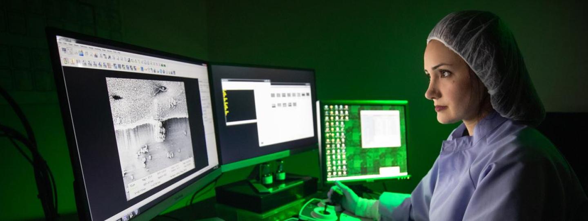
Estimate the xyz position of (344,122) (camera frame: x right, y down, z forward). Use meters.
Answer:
(0.22, 0.05, 1.35)

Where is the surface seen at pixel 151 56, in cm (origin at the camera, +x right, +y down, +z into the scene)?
(-37, -14, 78)

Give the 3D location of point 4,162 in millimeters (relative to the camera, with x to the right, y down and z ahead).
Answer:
(-864, 154, 898)

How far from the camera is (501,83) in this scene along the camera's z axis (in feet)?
2.63

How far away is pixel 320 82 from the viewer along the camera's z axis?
1649 millimetres

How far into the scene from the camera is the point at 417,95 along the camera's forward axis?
1.54 meters

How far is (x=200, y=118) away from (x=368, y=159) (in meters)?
0.77

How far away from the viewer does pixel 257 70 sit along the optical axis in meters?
1.22

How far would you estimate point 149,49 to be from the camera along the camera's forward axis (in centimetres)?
77

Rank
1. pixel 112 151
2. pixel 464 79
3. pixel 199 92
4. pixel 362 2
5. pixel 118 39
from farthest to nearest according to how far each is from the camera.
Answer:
pixel 362 2, pixel 118 39, pixel 199 92, pixel 464 79, pixel 112 151

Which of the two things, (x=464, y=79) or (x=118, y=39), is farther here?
(x=118, y=39)

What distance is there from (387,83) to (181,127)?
1085 mm

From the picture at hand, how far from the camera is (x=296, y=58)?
166 cm

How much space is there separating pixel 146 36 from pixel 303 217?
1.04m

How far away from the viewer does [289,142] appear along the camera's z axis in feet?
4.36

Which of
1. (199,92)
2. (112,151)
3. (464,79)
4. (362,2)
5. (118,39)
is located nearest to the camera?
(112,151)

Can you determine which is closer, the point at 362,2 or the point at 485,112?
the point at 485,112

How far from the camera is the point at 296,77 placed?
4.49 ft

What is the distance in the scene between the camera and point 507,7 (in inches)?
53.6

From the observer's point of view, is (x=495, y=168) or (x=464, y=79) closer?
(x=495, y=168)

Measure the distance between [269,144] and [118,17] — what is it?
0.80 m

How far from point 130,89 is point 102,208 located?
264 mm

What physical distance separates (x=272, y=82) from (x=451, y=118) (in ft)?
2.25
